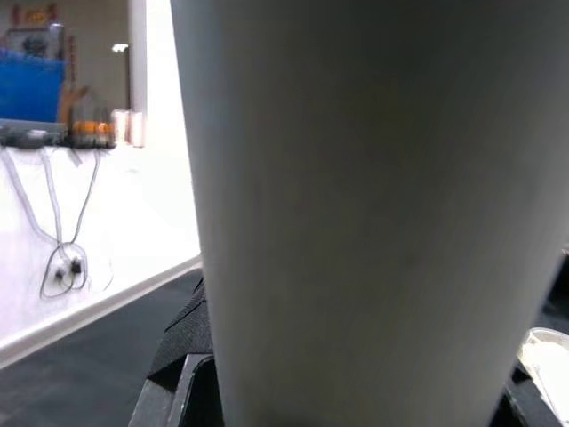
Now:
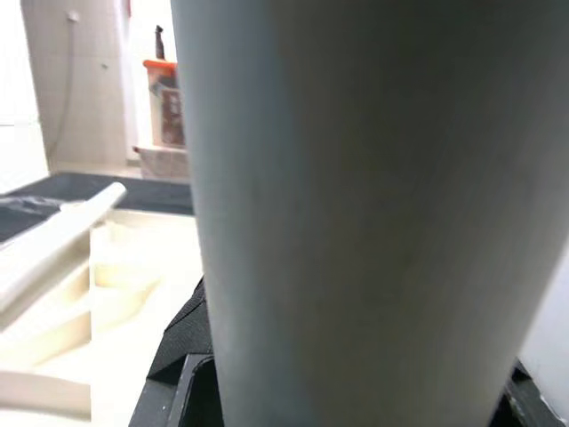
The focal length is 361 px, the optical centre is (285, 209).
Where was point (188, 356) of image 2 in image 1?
on the gripper
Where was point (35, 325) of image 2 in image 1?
out of view
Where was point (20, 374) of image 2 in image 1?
out of view
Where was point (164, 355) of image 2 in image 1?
on the gripper
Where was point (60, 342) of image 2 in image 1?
out of view
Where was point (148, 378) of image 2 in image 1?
on the gripper
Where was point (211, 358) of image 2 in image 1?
on the gripper
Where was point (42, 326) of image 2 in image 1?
out of view
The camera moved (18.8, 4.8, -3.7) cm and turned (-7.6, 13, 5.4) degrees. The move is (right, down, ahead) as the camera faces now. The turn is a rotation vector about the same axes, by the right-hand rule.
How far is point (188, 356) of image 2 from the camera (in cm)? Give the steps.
Match in image 1: it moves with the camera, so can't triangulate
Depth by eye ≈ 6.6 cm
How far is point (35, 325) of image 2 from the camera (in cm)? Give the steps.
Match in image 1: out of view, so can't triangulate
Depth by eye ≈ 32.7 cm
